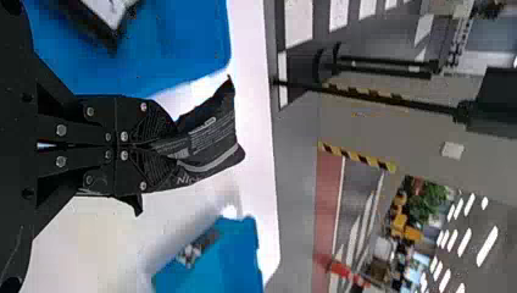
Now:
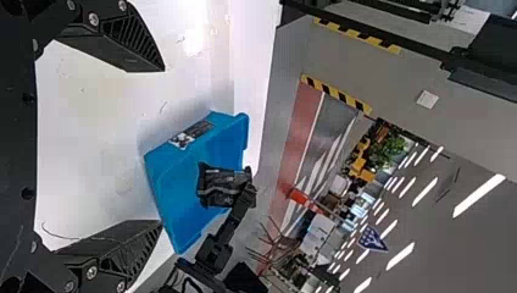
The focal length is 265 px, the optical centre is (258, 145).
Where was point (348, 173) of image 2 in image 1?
[390, 234]
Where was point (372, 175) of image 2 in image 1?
[419, 231]
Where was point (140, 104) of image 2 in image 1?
[144, 230]
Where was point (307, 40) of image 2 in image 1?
[317, 111]
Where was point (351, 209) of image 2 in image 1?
[405, 274]
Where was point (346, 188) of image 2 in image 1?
[393, 251]
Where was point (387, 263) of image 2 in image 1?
out of view
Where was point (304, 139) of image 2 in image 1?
[333, 205]
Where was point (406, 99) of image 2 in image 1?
[430, 152]
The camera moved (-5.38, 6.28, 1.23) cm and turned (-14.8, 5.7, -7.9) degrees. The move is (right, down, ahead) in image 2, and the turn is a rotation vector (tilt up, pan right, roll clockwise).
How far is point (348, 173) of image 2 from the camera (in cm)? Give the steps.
Same point in image 1: (390, 234)
Lens distortion: small
Corrected for the turn = (390, 234) rotated by (14.8, -5.7, 7.9) degrees = (345, 174)
Parallax in x = 345 - 348 = -3 px, too small to triangulate
Estimated depth: about 950.2 cm
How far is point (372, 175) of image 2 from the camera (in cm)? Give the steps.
Same point in image 1: (419, 231)
Lens distortion: small
Corrected for the turn = (419, 231) rotated by (14.8, -5.7, 7.9) degrees = (370, 175)
Parallax in x = 370 - 372 = -2 px, too small to triangulate
Estimated depth: about 939.0 cm
